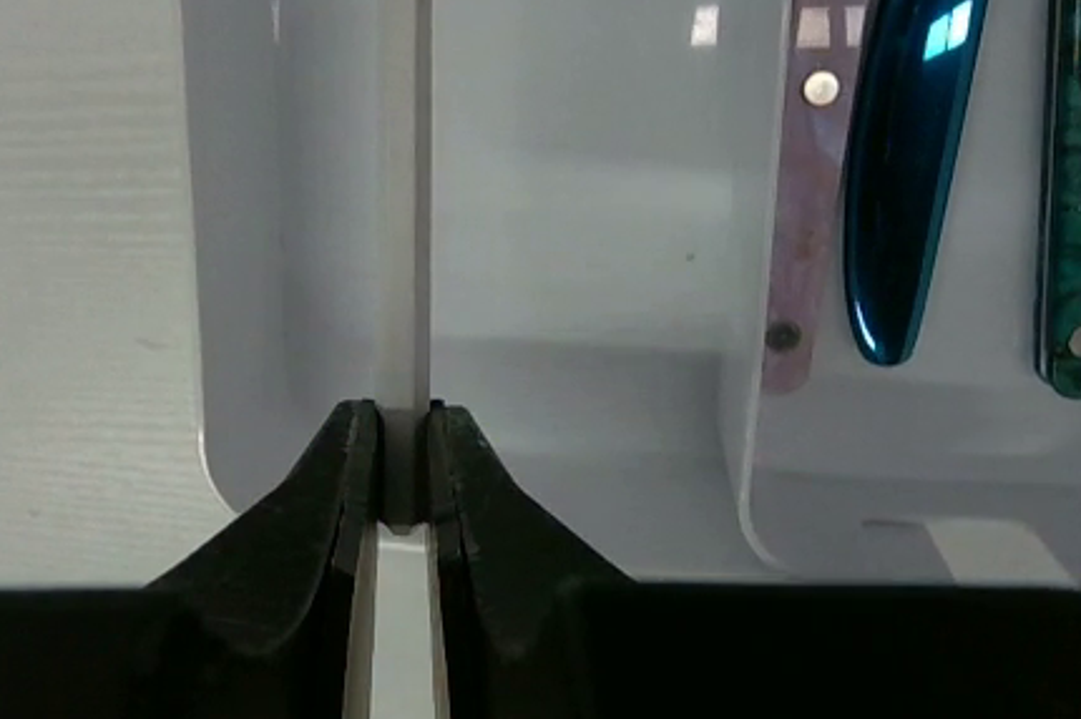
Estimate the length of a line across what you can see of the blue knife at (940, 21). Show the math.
Real size ≈ 1.7 cm
Opposite edges: (878, 9), (982, 30)
Apparent size = √((982 − 878)² + (30 − 9)²) = 106 px
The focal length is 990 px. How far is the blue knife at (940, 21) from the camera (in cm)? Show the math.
Distance = focal length × real size / apparent size = 990 × 1.7 / 106 = 15.9 cm
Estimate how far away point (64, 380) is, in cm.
23.1
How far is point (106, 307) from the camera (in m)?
0.22
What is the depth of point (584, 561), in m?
0.09
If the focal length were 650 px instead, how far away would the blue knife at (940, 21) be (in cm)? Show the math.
Distance = focal length × real size / apparent size = 650 × 1.7 / 106 = 10.4 cm
